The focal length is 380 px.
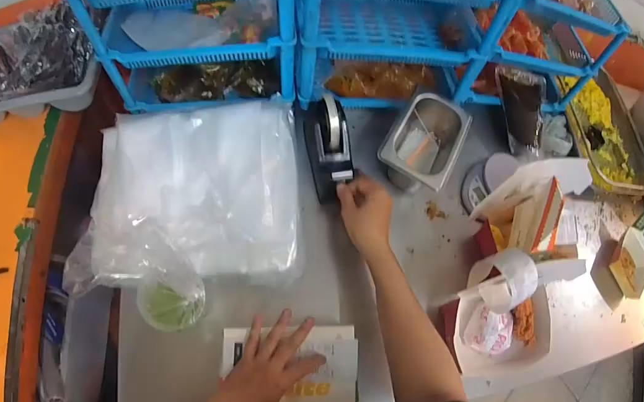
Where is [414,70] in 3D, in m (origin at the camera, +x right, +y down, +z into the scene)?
(0.197, -0.260, 0.728)

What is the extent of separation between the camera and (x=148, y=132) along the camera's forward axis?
569 mm

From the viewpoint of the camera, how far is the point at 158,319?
439 mm

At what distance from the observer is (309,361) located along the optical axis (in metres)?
0.454

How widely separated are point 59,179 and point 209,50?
0.431 meters

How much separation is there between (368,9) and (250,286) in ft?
1.675

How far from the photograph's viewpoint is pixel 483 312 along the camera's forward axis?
1.816ft

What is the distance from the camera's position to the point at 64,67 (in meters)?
0.587

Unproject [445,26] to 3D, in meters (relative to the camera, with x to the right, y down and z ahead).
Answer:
(0.235, -0.309, 0.612)

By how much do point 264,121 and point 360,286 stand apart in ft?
1.054

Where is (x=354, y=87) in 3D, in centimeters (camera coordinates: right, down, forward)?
(6.8, -21.4, 70.7)

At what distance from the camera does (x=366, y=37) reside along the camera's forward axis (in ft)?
2.008

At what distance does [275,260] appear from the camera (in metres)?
0.534

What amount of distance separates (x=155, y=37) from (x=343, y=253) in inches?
19.24

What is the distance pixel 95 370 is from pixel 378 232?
1223 millimetres

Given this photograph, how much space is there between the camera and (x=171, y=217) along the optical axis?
1.833ft

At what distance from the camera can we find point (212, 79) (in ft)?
2.198

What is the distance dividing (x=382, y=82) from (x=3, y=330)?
0.856 m
